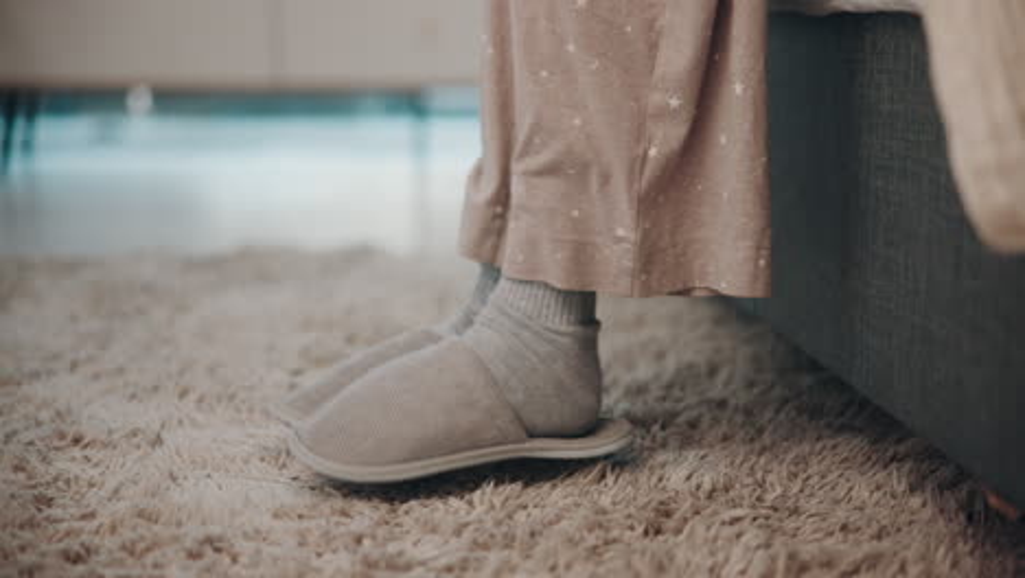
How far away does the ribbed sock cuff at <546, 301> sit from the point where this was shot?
About 108.2 cm from the camera.

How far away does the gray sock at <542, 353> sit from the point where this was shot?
About 108.0 cm from the camera.

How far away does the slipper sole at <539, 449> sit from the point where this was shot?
About 108.0 cm from the camera.

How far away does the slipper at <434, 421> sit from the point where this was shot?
About 104.9 cm from the camera.

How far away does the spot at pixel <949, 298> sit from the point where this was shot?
About 95.3 cm from the camera.

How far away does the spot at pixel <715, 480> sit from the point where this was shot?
About 108.2 cm from the camera.

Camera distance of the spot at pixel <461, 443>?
Somewhere near 105.3 cm.

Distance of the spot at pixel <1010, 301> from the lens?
Close to 88.8 cm.

